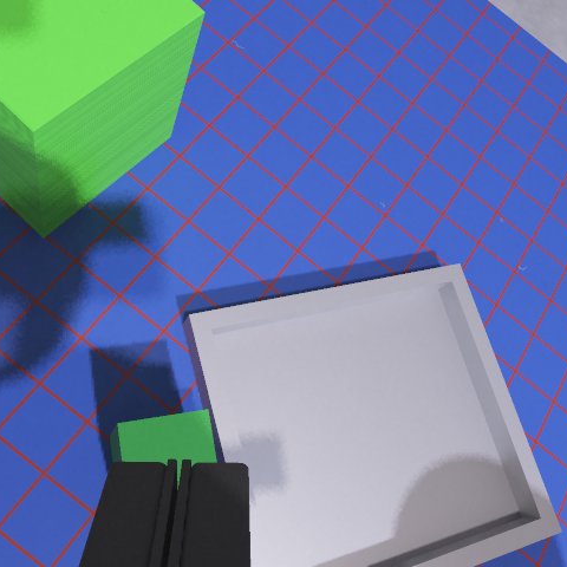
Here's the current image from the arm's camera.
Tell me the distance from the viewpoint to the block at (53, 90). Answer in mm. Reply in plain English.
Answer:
Looking through the camera, the block at (53, 90) is about 176 millimeters away.
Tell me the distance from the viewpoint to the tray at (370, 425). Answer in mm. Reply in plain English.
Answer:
Looking through the camera, the tray is about 246 millimeters away.
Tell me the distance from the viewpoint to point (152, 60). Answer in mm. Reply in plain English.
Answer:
Looking through the camera, point (152, 60) is about 197 millimeters away.
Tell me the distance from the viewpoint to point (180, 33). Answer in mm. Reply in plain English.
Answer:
Looking through the camera, point (180, 33) is about 198 millimeters away.
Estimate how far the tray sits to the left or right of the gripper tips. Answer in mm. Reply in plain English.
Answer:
The lateral shift required before the jaws line up with the tray is 64 millimeters right.
